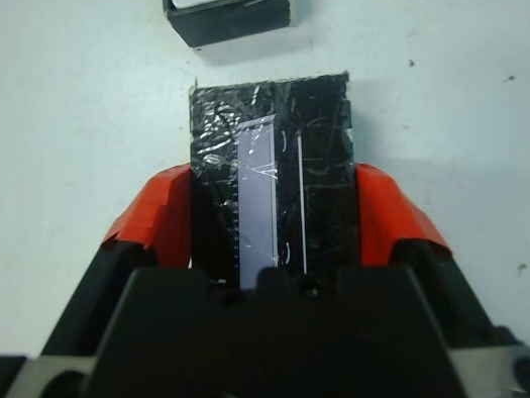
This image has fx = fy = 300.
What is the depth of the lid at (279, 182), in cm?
10.4
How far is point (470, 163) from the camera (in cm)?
11.4
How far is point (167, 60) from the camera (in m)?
0.141
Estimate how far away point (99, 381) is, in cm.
4.3
